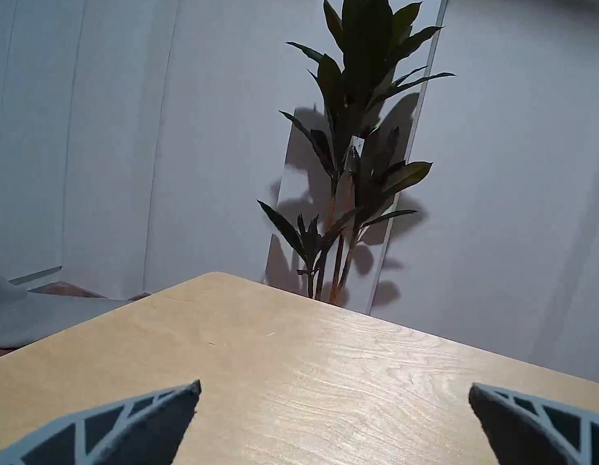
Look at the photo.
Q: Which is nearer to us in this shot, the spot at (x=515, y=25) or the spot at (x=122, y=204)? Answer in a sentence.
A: Of the spot at (x=515, y=25) and the spot at (x=122, y=204), the camera is closer to the spot at (x=515, y=25).
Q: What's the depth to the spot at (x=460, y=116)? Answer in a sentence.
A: The depth of the spot at (x=460, y=116) is 1.68 m.
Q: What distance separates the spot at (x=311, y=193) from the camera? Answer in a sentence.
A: The spot at (x=311, y=193) has a depth from the camera of 1.73 m.
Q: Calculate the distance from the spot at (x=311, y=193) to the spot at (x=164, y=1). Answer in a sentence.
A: The real-world distance between the spot at (x=311, y=193) and the spot at (x=164, y=1) is approximately 1.18 m.
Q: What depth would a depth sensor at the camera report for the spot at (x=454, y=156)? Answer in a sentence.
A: The distance from the camera to the spot at (x=454, y=156) comes out to 1.71 m.
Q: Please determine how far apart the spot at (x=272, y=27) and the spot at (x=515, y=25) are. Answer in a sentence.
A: distance from the spot at (x=272, y=27) to the spot at (x=515, y=25) is roughly 1.07 m
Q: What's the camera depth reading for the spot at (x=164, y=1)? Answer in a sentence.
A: The camera sees the spot at (x=164, y=1) at a depth of 1.91 m.
